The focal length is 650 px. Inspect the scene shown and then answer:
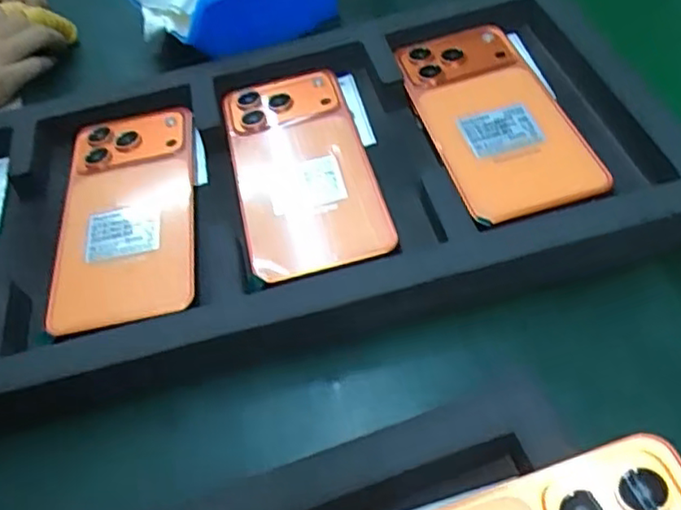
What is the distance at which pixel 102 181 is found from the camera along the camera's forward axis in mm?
385

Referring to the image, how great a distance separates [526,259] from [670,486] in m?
0.119

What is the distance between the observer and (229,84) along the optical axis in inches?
16.57

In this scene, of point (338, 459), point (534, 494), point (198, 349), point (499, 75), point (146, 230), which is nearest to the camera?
point (534, 494)

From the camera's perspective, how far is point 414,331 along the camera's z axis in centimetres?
31.2

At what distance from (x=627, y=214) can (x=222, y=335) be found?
7.68 inches

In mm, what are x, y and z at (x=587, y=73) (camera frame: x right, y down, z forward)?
(167, -123, 439)

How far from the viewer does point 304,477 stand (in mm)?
245

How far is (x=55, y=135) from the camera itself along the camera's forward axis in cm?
41.9

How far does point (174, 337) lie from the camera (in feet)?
0.968

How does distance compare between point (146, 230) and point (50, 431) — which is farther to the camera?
point (146, 230)

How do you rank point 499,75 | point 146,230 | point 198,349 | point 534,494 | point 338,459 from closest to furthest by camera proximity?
point 534,494
point 338,459
point 198,349
point 146,230
point 499,75

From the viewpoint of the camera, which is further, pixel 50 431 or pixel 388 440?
pixel 50 431

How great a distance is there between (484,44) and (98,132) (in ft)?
0.831

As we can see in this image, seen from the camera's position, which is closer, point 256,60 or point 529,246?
point 529,246

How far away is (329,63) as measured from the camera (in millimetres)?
427

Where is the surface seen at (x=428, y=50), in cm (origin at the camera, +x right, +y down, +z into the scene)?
(5.7, -13.3, 42.2)

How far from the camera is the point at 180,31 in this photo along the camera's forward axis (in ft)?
1.419

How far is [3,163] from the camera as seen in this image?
1.366 ft

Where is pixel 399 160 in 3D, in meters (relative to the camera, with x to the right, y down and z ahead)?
(0.034, -0.055, 0.380)

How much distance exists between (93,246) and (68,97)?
131 millimetres

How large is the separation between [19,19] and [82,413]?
0.324 m

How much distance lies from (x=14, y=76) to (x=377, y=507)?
40.5 centimetres
